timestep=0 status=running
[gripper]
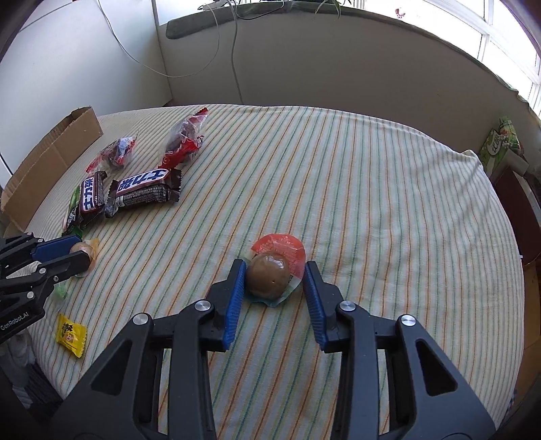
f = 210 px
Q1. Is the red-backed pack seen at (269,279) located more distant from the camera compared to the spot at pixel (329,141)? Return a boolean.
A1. false

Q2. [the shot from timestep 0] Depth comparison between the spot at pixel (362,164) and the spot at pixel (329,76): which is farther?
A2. the spot at pixel (329,76)

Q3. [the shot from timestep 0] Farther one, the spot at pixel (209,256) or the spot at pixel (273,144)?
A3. the spot at pixel (273,144)

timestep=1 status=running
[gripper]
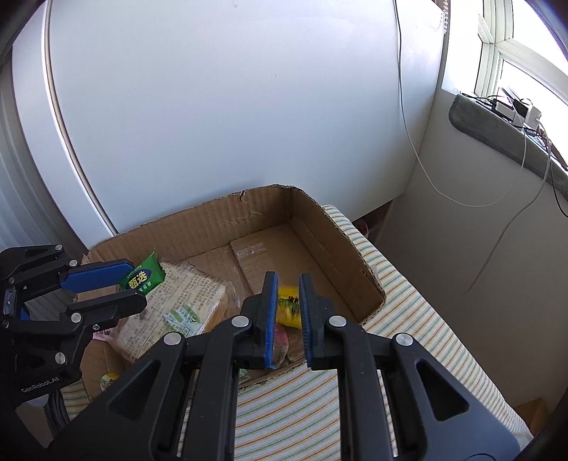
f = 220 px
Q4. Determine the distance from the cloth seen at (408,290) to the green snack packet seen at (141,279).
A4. about 25.2 cm

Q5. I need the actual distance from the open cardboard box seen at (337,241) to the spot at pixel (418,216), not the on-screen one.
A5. about 45.3 cm

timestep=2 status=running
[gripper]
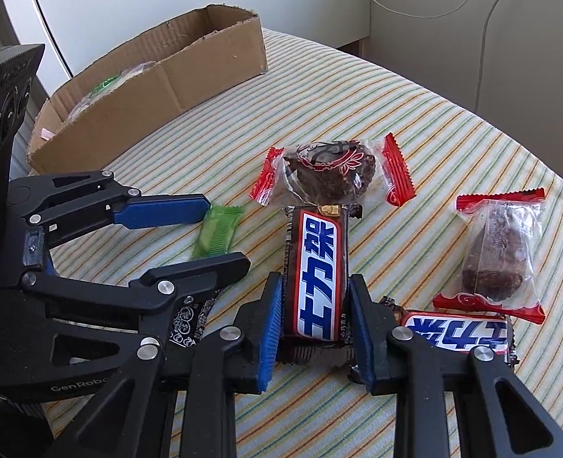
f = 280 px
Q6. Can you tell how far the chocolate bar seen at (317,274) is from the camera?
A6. about 11.1 cm

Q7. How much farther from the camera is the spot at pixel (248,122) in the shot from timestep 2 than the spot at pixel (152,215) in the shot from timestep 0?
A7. 4.7 cm

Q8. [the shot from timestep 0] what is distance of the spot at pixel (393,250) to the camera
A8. about 12.8 cm

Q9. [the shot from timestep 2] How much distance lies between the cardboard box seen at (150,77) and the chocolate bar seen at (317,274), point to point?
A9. about 20.0 cm

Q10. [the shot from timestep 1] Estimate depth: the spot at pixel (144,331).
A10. about 13.8 cm

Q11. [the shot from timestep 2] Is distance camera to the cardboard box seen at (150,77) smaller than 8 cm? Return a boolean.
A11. false

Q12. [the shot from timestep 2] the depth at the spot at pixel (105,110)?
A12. about 17.8 cm

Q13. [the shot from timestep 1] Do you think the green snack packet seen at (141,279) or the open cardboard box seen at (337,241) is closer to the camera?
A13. the green snack packet

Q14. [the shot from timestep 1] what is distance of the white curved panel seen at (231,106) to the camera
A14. about 18.4 cm

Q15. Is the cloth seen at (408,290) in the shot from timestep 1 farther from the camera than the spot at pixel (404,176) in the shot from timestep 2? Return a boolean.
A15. true

